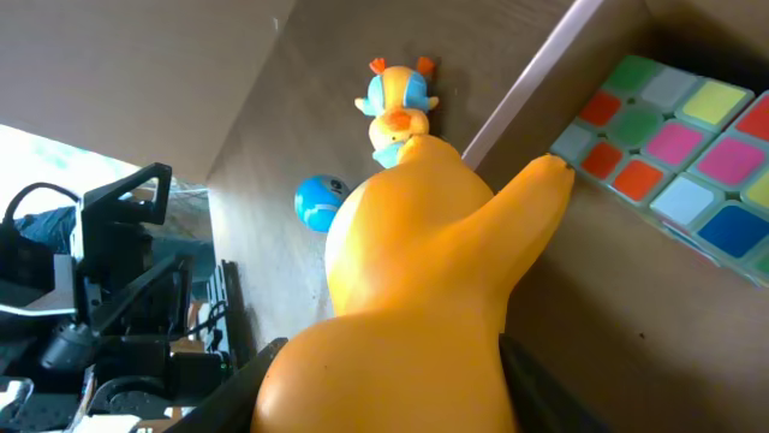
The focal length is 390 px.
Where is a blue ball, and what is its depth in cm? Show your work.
Location: (325, 191)
Opposite edges: (305, 222), (331, 176)
Size in the image = √((331 − 305)² + (222 − 176)²) = 53 px
Real size ≈ 5.4 cm
Depth = focal length × real size / size in the image = 390 × 5.4 / 53 = 39.7 cm
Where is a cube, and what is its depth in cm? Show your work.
Location: (719, 100)
Opposite edges: (696, 89), (731, 119)
Size in the image = √((731 − 696)² + (119 − 89)²) = 46 px
Real size ≈ 1.8 cm
Depth = focal length × real size / size in the image = 390 × 1.8 / 46 = 15.3 cm
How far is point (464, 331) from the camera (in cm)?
8.2
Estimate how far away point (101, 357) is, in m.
0.370
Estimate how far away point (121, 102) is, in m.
0.772
